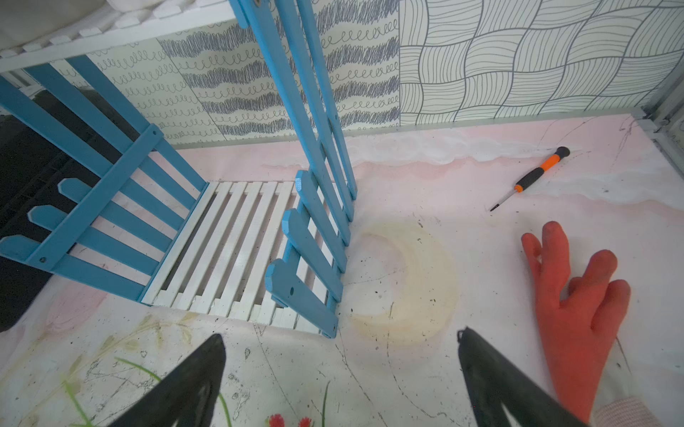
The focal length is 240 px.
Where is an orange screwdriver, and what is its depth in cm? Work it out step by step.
Position in the image: (561, 153)
Endpoints: (489, 210), (567, 148)
Span in the image = sqrt((567 - 489)**2 + (210 - 148)**2) = 100 px
Physical span ~ 13.9 cm
Depth = focal length * physical span / span in the image = 240 * 13.9 / 100 = 33.4 cm
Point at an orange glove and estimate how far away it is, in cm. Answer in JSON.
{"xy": [580, 321], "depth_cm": 21.6}
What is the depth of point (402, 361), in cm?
25.3
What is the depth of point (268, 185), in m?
0.410
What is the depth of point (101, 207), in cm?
29.5
